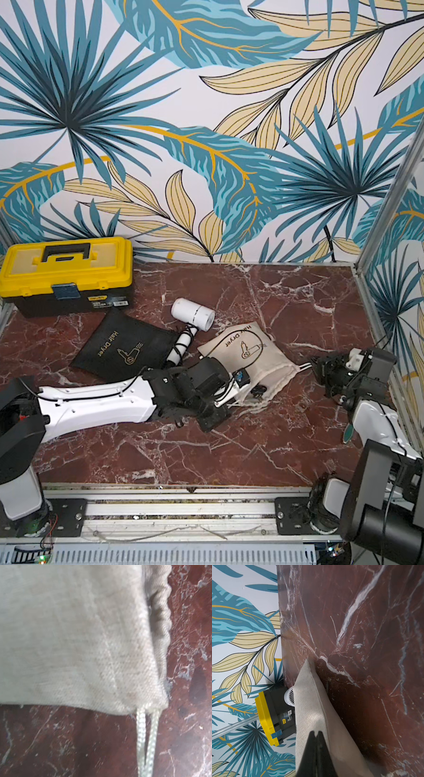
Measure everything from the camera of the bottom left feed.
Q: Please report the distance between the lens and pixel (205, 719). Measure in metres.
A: Depth: 0.156m.
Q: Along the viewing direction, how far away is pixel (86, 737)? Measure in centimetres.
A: It's about 16.7cm away.
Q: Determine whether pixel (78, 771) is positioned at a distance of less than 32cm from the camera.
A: Yes
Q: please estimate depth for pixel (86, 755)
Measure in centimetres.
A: Around 16.6cm.
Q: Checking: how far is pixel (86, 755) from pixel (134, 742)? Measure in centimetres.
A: ~3.9cm
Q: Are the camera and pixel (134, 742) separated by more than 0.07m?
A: Yes
